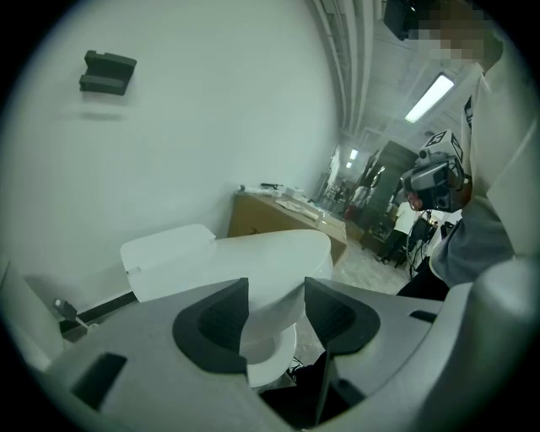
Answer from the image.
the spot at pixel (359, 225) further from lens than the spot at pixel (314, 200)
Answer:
no
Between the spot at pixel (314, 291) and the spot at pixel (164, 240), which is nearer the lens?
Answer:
spot at pixel (314, 291)
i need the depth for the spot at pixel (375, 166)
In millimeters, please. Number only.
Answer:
3053
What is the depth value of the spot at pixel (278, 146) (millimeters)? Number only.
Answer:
1073
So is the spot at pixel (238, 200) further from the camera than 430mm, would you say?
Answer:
yes
